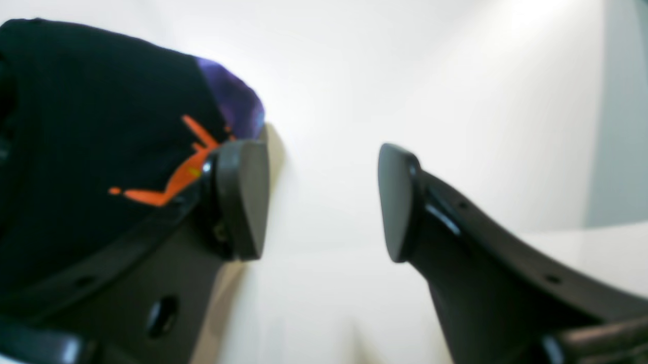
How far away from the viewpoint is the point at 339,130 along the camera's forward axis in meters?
0.247

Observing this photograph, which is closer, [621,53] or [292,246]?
[292,246]

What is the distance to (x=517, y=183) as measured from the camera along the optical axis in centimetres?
24.4

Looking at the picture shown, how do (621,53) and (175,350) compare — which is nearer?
(175,350)

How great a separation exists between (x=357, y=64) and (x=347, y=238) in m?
0.164

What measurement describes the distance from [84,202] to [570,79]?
0.416m

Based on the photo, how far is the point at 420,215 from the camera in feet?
0.276

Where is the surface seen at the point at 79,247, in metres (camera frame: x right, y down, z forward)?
(-0.138, 0.037, 0.157)

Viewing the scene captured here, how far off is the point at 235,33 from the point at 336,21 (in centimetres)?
10.0

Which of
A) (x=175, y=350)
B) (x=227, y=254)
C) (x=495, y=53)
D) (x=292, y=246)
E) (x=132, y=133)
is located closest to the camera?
(x=175, y=350)

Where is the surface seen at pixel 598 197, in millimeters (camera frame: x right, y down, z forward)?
(238, 13, 244)

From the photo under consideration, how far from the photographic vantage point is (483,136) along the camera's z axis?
0.838ft

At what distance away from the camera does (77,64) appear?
0.167 meters

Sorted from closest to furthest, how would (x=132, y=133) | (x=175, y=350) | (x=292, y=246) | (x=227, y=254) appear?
1. (x=175, y=350)
2. (x=227, y=254)
3. (x=132, y=133)
4. (x=292, y=246)

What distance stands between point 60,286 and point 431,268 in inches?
3.38

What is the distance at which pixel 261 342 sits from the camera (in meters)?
0.194

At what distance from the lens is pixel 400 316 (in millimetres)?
205

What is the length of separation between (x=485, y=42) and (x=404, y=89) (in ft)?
0.357

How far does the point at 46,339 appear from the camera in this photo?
0.129 ft

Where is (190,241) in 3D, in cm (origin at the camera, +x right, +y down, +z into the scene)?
(-3.6, 1.6, 7.6)

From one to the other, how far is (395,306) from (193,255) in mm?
172

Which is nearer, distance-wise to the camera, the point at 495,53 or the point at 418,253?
the point at 418,253

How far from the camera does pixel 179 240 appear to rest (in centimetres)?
7.1
